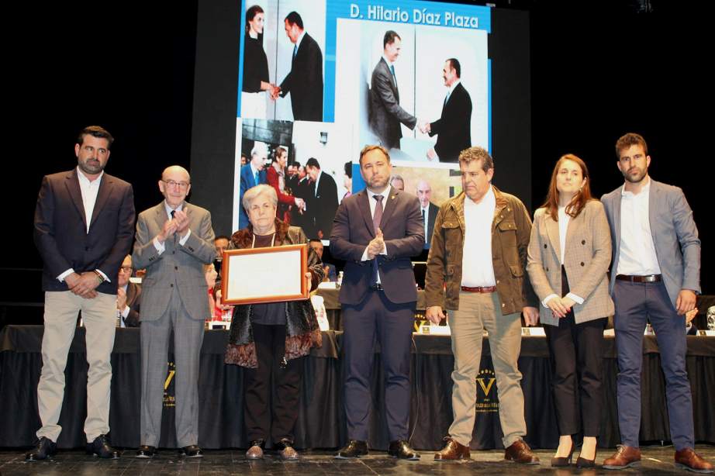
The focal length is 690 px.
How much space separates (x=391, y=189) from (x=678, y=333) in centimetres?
185

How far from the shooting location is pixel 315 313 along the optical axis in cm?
424

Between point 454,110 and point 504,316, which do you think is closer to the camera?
point 504,316

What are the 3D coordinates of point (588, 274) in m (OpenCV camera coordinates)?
(1.29, 0.20, 3.85)

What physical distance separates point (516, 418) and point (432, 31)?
210 inches

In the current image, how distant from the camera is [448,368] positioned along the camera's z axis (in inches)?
174

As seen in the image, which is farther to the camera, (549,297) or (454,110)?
(454,110)

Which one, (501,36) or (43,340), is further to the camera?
(501,36)

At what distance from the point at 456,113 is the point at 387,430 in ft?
15.2

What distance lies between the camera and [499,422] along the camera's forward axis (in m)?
4.37

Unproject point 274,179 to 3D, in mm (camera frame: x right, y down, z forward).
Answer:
(-900, -638, 7500)

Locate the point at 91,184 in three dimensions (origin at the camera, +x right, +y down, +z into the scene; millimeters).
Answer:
(-1612, -327, 4176)

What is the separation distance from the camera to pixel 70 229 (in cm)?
402

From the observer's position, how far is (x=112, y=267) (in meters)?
4.02

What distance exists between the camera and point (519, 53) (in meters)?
8.29

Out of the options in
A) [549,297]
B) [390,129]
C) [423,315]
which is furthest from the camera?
[390,129]

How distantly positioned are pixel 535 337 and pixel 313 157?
3.84m

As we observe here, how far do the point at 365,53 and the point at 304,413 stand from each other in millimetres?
4791

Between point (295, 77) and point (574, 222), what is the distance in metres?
4.48

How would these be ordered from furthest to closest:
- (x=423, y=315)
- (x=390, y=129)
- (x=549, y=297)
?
(x=390, y=129) → (x=423, y=315) → (x=549, y=297)

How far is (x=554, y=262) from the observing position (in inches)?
156

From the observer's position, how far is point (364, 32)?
25.7 feet

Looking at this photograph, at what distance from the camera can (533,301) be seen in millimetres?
4055
